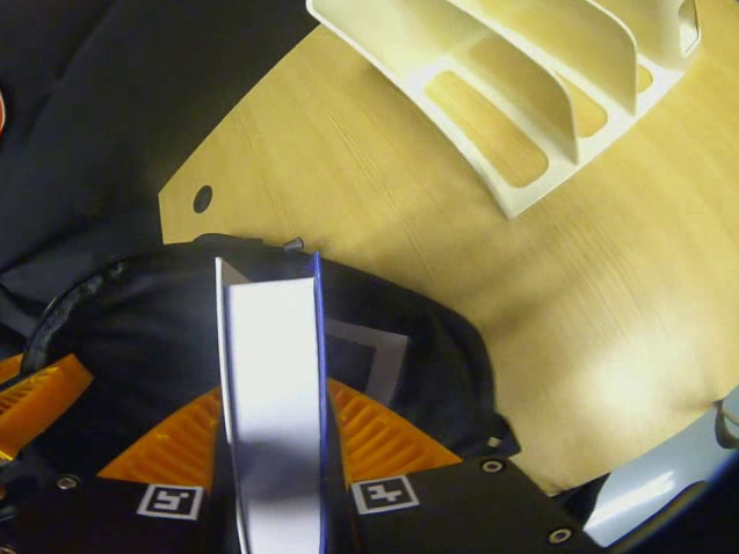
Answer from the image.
depth diff the spot at pixel <127, 133> - the spot at pixel <195, 38> (cm) = 10.8
farther of the spot at pixel <488, 28> and the spot at pixel <202, 467> = spot at pixel <488, 28>
the spot at pixel <391, 336> z distance from camera (cm) = 32.6
camera depth of the spot at pixel <511, 230> (cm) = 33.1
distance between the spot at pixel <195, 38> and the spot at pixel <488, 28> (cm) = 41.8
the spot at pixel <408, 204> distance to camera (cm) = 39.3
